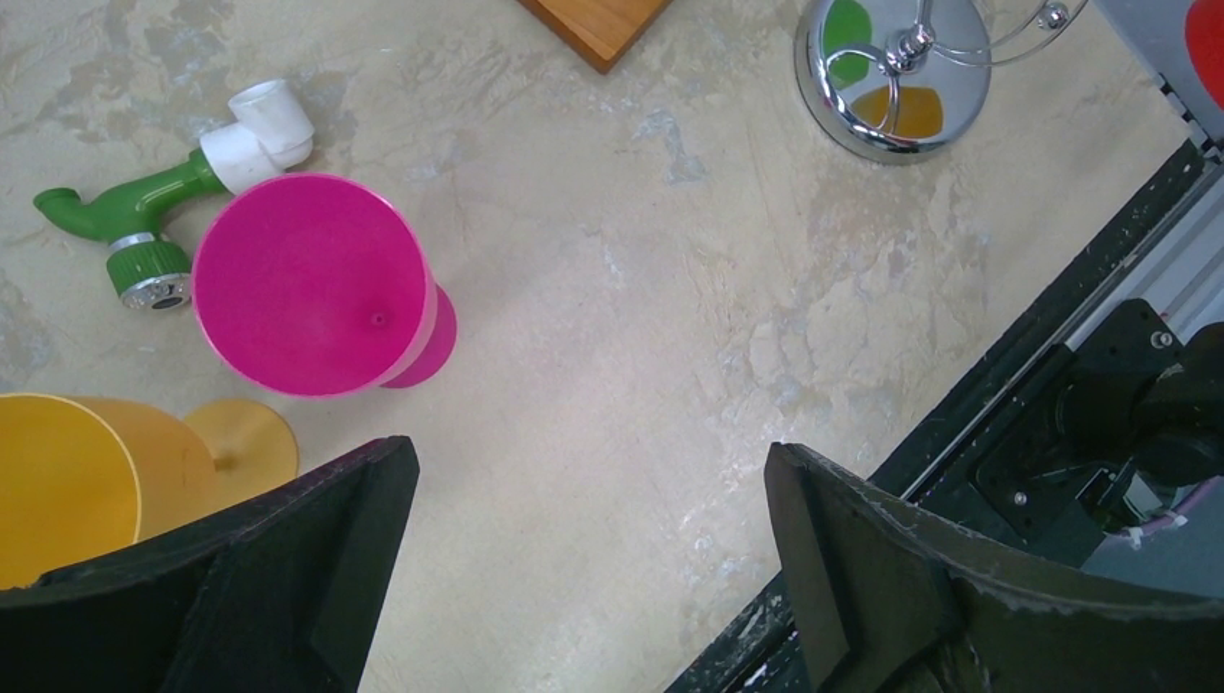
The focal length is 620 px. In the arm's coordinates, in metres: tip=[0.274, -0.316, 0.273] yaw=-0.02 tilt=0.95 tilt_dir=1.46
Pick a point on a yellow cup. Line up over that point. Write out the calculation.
Yellow cup: pixel (78, 508)
Going straight down, the gripper lands at: (550, 430)
Error right in the picture ~ -0.215 m
Error up in the picture ~ -0.034 m
Picture right, in the arm's axes = (cos(yaw), sin(yaw)) = (cos(-0.02), sin(-0.02)) = (1.000, -0.020)
Picture up, in the arm's axes = (-sin(yaw), cos(yaw)) = (0.020, 1.000)
Move = error right * picture right + error up * picture up = -0.215 * (1.000, -0.020) + (-0.034) * (0.020, 1.000) = (-0.216, -0.030) m
New position = tip + move = (0.274, -0.316) + (-0.216, -0.030) = (0.058, -0.346) m
Distance to move = sqrt((-0.216)**2 + (-0.030)**2) = 0.218 m
Lined up already (within 0.02 m)? 0.218 >= 0.02, so no
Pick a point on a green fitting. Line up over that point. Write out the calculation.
Green fitting: pixel (116, 223)
Going straight down, the gripper lands at: (550, 430)
Error right in the picture ~ -0.244 m
Error up in the picture ~ 0.113 m
Picture right, in the arm's axes = (cos(yaw), sin(yaw)) = (cos(-0.02), sin(-0.02)) = (1.000, -0.020)
Picture up, in the arm's axes = (-sin(yaw), cos(yaw)) = (0.020, 1.000)
Move = error right * picture right + error up * picture up = -0.244 * (1.000, -0.020) + 0.113 * (0.020, 1.000) = (-0.242, 0.118) m
New position = tip + move = (0.274, -0.316) + (-0.242, 0.118) = (0.032, -0.198) m
Distance to move = sqrt((-0.242)**2 + 0.118**2) = 0.269 m
Lined up already (within 0.02 m)? 0.269 >= 0.02, so no
